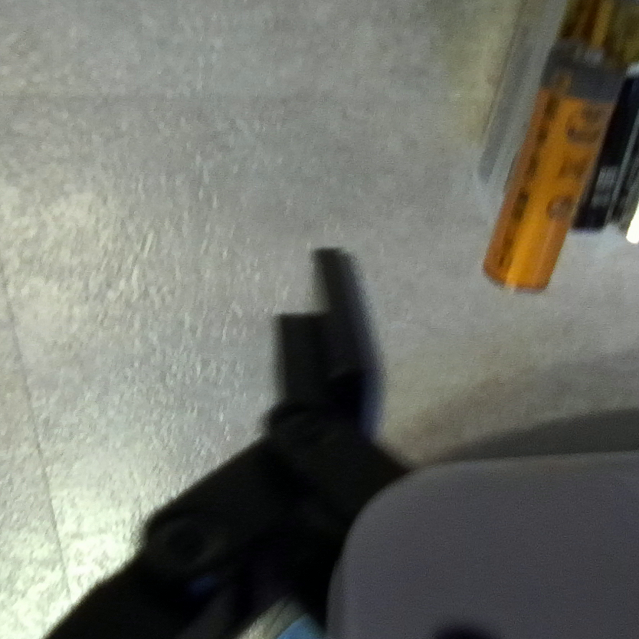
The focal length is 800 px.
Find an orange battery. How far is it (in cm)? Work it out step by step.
Pixel: (576, 93)
Opposite edges: (513, 289), (591, 54)
Span in pixels = √((591 - 513)² + (289 - 54)²) = 248 px
Real span ≈ 4.9 cm
Distance from the camera = focal length · real span / span in pixels = 800 · 4.9 / 248 = 15.8 cm
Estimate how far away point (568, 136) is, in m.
0.151
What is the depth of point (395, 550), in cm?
7.4
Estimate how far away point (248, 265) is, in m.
0.215
